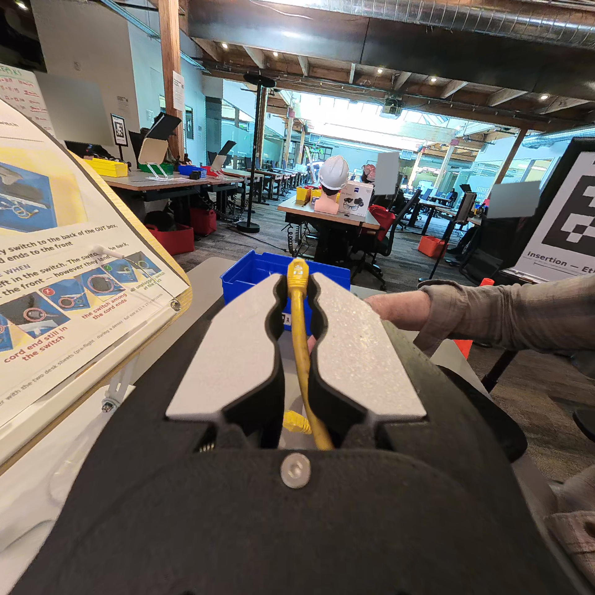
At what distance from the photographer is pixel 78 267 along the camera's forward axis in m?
0.228

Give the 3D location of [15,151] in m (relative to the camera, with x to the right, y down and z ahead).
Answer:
(-0.260, -0.135, 0.231)

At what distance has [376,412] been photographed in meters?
0.063

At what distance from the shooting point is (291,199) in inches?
92.13

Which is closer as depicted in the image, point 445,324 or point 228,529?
point 228,529

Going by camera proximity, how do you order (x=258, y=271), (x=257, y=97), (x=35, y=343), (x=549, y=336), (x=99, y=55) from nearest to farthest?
(x=35, y=343)
(x=549, y=336)
(x=258, y=271)
(x=257, y=97)
(x=99, y=55)

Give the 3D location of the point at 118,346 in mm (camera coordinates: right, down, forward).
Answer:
(-147, 40, 206)

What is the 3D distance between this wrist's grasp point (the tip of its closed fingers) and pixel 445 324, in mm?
376

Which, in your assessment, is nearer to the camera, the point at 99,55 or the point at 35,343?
the point at 35,343

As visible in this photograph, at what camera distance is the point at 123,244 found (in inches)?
10.99

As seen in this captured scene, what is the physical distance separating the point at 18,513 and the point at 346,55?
4767mm

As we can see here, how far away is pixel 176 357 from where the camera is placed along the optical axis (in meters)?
0.078

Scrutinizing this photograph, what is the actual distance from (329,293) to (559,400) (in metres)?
2.414

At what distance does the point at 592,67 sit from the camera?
310.9 cm

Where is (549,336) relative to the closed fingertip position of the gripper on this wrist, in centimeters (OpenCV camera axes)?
(38.7, 7.0, 24.1)

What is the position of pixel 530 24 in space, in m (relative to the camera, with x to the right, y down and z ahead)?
(2.420, -2.845, 2.597)

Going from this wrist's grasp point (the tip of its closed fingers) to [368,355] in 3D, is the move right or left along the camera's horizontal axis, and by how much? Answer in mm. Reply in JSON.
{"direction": "right", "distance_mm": 22}

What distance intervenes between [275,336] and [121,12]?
7153 mm

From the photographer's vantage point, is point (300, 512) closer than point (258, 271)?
Yes

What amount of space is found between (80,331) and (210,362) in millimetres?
194

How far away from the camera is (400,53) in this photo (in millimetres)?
3273

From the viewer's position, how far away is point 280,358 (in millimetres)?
78

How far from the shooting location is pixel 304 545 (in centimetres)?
4.0

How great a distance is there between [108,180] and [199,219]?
147.3 cm

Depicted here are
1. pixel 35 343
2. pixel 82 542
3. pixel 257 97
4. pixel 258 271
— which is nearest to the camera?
pixel 82 542

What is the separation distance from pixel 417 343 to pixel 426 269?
12.307ft

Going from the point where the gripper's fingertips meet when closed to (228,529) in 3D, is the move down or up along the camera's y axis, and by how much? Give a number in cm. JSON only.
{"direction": "down", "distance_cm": 4.9}
